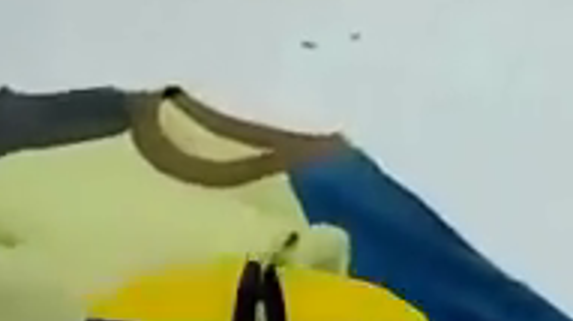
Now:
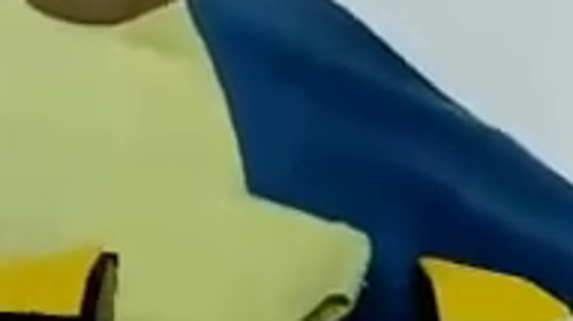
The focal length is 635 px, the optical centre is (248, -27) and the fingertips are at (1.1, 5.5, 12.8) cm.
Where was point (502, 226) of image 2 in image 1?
out of view
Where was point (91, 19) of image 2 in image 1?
[202, 180]
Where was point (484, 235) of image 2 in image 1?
out of view
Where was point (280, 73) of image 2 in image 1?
[364, 237]
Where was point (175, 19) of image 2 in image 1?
[277, 188]
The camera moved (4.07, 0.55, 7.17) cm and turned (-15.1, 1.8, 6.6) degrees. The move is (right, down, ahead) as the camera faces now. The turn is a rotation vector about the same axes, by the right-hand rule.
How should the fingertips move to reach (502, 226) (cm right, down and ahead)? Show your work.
Match in image 1: out of view, so can't triangulate
Depth ~ 15.2 cm
Right of the camera ~ 6.9 cm
Down from the camera ~ 6.8 cm
Offset = (right, down, depth) - fingertips = (6.9, 6.8, 15.2) - (1.1, 5.5, 12.8) = (5.8, 1.3, 2.4) cm
Would closing now pinch that exact spot? no
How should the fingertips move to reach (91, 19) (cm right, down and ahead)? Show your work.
Match in image 1: (202, 180)
Lens distortion: small
With the camera's turn undone = (202, 180) rotated by (15.1, -1.8, -6.6) degrees = (198, 11)
Parallax in x = 198 - 91 = 107 px
Pixels from centre = 198 - 248 = -50 px
Depth = (focal length * move right - pixels from centre * move ahead) / parallax = (635 * 4.07 - (-50) * 7.17) / 107 = (2584.45 - (-358.5)) / 107 = 2942.95 / 107 = 27.5 cm
Right of the camera ~ -7.0 cm
Down from the camera ~ 2.0 cm
Offset = (right, down, depth) - fingertips = (-7.0, 2.0, 27.5) - (1.1, 5.5, 12.8) = (-8.1, -3.5, 14.7) cm
Would closing now pinch that exact spot? no
